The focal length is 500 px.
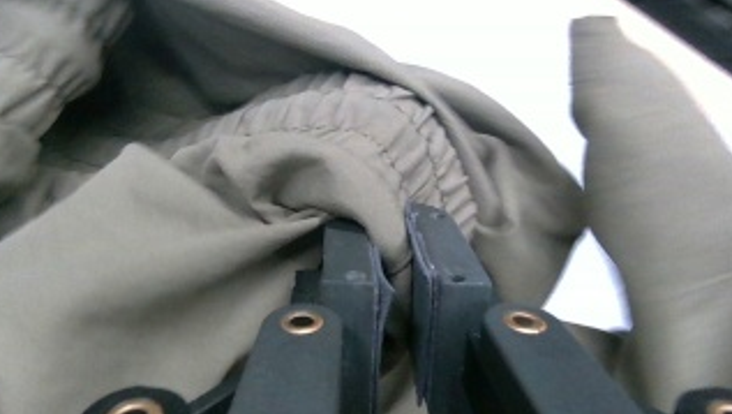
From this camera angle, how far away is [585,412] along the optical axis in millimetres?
55

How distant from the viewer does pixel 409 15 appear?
30.9 cm

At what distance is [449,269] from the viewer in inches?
3.12

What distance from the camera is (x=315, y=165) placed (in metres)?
0.094

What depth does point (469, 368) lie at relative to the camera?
76mm

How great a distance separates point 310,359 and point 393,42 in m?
0.256

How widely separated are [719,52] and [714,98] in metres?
1.492

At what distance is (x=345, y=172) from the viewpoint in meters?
0.092

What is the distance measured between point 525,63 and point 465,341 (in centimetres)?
27.8

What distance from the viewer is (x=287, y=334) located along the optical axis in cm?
6.7

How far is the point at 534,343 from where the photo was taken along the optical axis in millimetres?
67

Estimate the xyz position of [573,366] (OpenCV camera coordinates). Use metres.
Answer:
(0.026, 0.020, 0.063)

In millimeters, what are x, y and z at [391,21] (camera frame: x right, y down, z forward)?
(15, -110, 300)

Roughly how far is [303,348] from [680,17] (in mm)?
1877

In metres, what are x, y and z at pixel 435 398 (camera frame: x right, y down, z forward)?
(0.011, 0.030, 0.080)

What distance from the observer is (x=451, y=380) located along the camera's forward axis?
7.9cm
